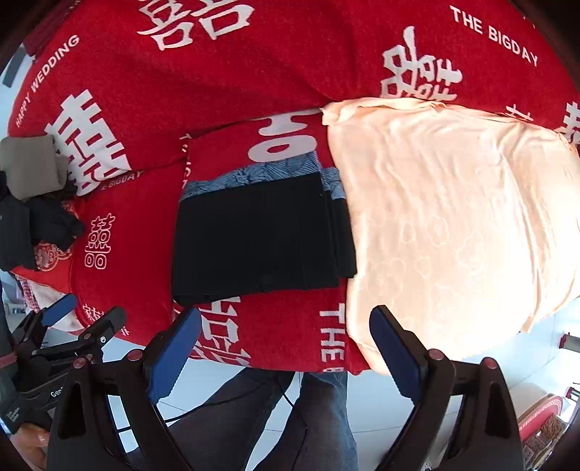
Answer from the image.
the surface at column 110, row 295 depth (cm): 48.0
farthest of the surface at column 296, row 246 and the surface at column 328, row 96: surface at column 328, row 96
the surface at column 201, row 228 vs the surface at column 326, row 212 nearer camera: surface at column 326, row 212
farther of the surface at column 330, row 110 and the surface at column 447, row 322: surface at column 330, row 110
